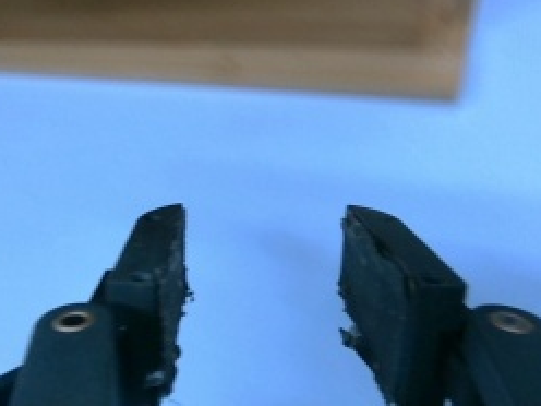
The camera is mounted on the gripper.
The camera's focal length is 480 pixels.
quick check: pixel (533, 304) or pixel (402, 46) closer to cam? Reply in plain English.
Pixel (533, 304), by the look of it.
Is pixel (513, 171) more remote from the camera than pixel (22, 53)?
No
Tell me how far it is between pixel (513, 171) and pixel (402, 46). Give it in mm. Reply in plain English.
Close to 76 mm.
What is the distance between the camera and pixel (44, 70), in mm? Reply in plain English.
I'd estimate 296 mm.
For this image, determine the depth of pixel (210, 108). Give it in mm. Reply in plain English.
Around 248 mm.
